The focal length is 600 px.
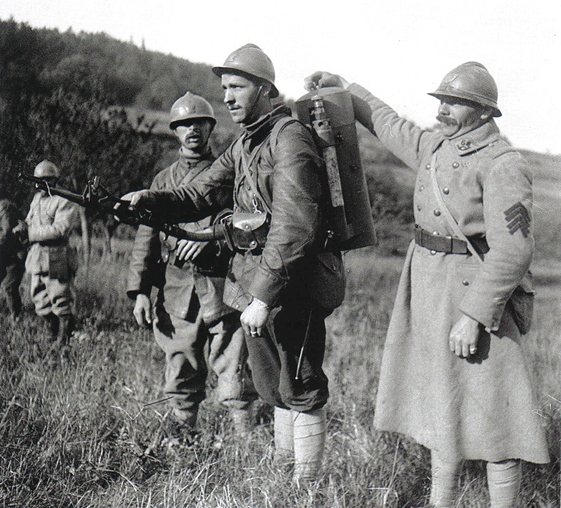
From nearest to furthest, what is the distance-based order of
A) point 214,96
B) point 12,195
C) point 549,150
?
point 549,150
point 12,195
point 214,96

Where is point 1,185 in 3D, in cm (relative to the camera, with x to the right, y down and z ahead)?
(-279, -68, 600)

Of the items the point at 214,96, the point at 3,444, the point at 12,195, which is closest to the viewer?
the point at 3,444

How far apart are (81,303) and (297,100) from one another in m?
4.37

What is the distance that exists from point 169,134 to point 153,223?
616 centimetres

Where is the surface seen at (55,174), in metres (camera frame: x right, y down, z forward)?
(-2.21, -0.78, 5.89)

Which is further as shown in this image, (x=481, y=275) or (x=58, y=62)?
(x=58, y=62)

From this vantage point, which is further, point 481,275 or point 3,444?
point 3,444

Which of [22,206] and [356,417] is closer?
[356,417]

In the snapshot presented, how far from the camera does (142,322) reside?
4.04m

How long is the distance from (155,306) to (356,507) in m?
1.92

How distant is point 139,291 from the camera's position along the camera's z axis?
4059 millimetres

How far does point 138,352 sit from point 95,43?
171 inches

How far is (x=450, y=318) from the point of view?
9.47ft

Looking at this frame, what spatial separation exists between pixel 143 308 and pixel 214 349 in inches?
22.1

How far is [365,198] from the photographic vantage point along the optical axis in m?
3.12

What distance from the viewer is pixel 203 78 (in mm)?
9539

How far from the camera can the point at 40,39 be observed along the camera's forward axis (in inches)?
262

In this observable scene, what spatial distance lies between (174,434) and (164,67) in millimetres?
6576

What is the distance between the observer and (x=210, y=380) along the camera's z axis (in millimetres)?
4789

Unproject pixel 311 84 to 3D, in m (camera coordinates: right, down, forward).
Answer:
(0.17, -0.94, 3.33)

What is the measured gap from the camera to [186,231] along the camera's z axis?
128 inches

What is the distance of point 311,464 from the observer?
10.3 ft
